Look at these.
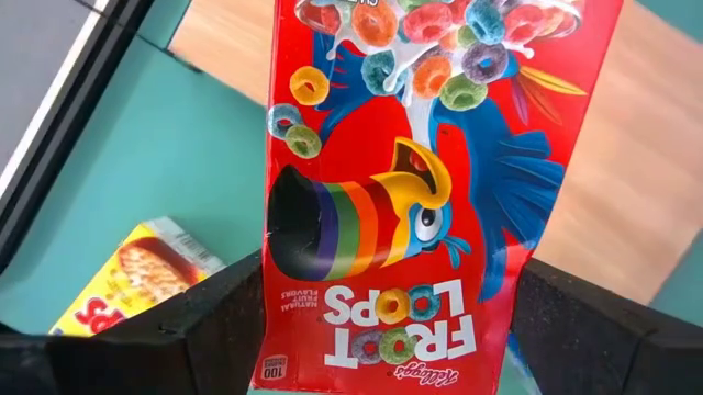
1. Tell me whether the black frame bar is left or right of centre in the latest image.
left
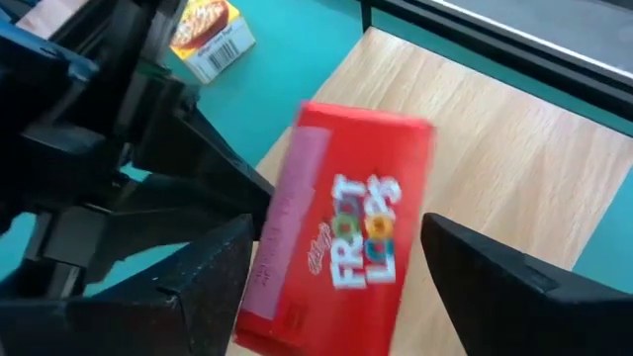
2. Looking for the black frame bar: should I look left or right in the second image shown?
right
